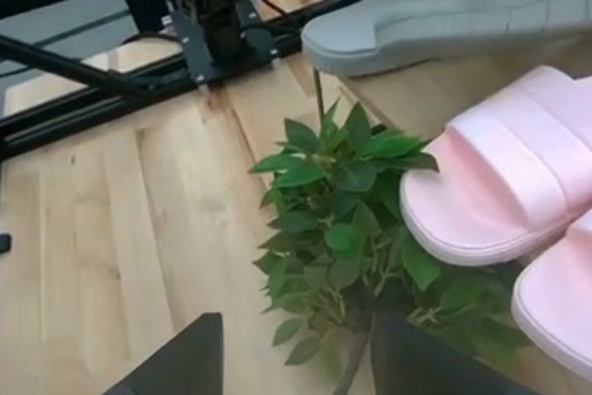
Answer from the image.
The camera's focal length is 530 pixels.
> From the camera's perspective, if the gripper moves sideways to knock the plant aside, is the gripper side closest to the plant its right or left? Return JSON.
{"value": "right"}
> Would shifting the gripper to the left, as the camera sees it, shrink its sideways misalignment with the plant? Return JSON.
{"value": "no"}
